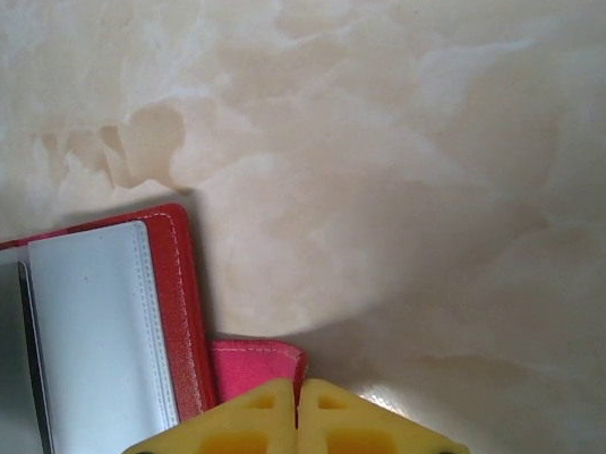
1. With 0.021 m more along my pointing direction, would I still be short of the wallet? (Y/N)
Y.
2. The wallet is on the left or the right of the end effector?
Left.
